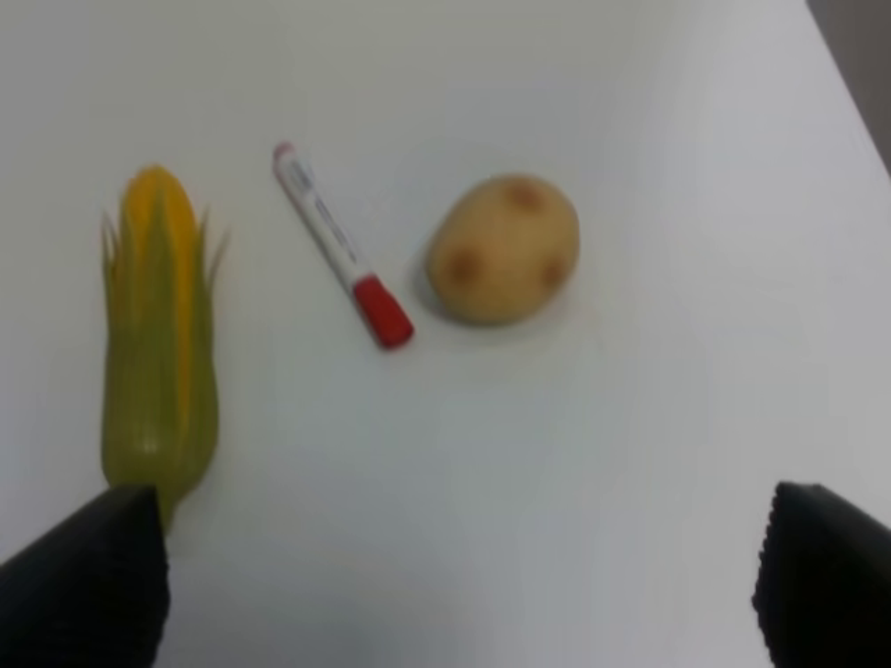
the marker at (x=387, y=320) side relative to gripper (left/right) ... Left
